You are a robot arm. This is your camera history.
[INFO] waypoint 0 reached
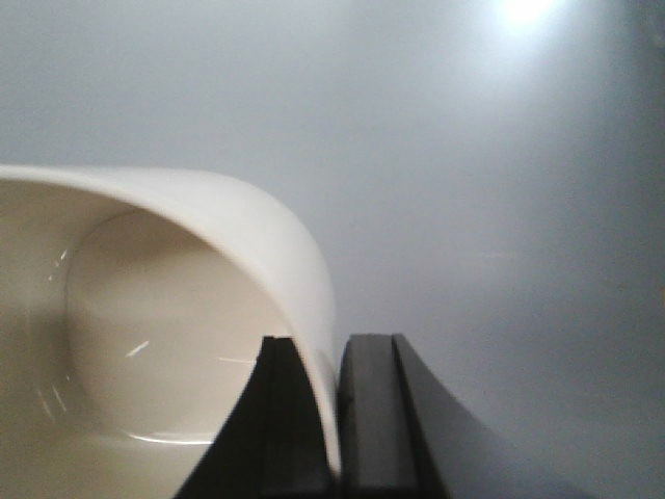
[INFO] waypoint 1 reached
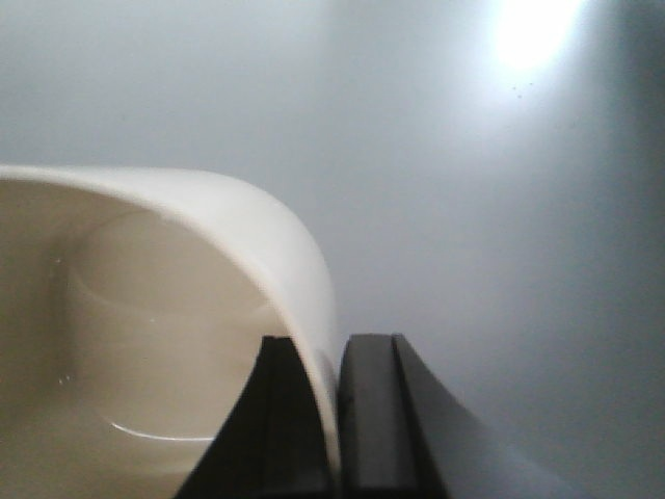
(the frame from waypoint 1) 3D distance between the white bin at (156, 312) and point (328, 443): 10 cm
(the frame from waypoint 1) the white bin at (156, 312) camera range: 16 cm
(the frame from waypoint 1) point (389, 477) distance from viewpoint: 7 cm
